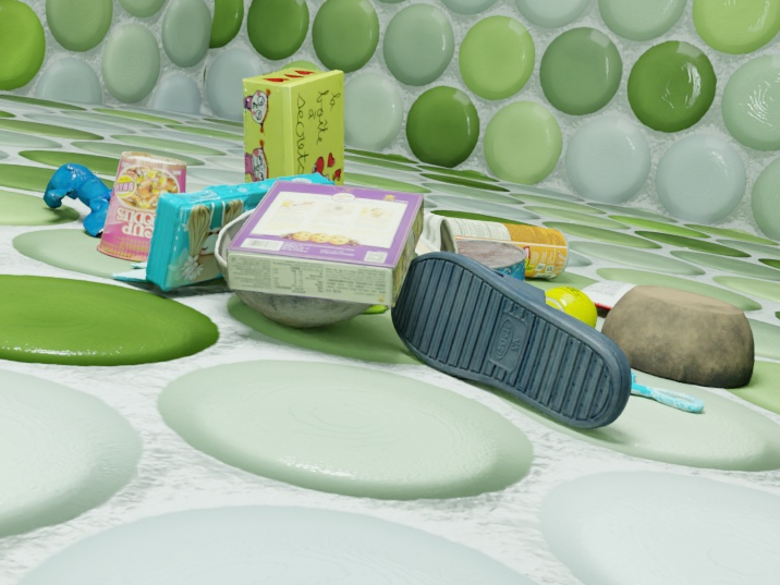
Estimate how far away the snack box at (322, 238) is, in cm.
87.8
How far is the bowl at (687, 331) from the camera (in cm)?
105.4
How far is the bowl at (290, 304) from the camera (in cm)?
94.2
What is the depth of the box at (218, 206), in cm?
103.3
